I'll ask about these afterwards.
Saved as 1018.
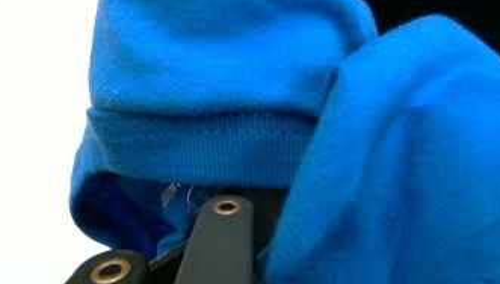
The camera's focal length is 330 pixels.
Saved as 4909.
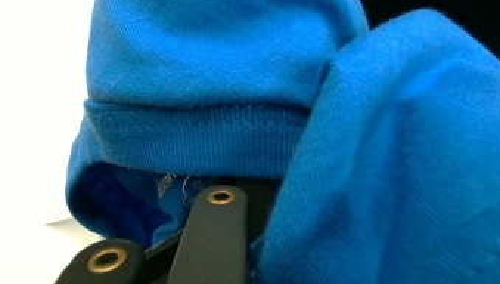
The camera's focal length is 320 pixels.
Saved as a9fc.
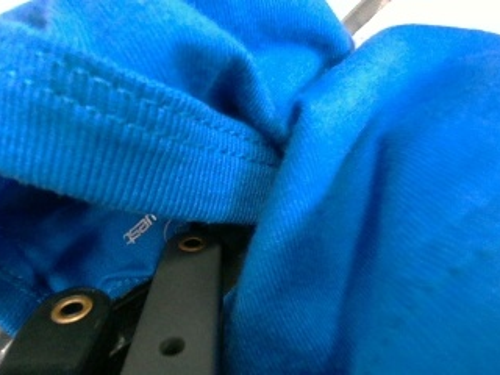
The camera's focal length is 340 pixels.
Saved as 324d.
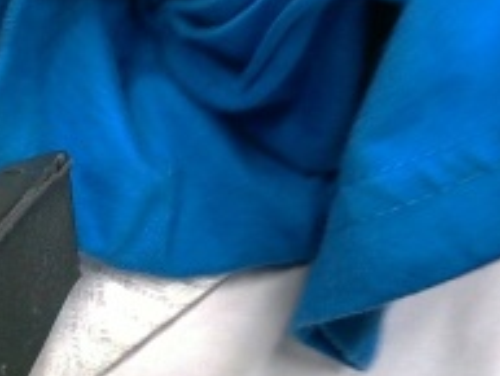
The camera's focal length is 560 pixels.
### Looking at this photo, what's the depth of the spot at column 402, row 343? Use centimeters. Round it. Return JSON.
{"result_cm": 13}

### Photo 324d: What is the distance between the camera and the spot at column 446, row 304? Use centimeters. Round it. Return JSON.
{"result_cm": 14}

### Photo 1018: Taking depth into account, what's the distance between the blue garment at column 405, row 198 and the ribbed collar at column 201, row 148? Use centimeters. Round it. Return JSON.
{"result_cm": 5}

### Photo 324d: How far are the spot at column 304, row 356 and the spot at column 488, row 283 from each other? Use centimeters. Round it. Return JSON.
{"result_cm": 6}

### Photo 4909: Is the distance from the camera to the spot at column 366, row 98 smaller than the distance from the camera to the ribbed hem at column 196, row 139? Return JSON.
{"result": true}

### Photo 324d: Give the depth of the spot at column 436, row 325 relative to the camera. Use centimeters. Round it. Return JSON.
{"result_cm": 14}

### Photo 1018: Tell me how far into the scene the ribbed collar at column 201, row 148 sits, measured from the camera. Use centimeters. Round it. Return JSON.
{"result_cm": 9}

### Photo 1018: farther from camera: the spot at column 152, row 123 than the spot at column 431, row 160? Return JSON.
{"result": true}

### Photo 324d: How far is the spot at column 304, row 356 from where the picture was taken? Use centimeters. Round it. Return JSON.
{"result_cm": 11}

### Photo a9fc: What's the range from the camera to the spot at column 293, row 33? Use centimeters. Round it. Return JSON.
{"result_cm": 9}

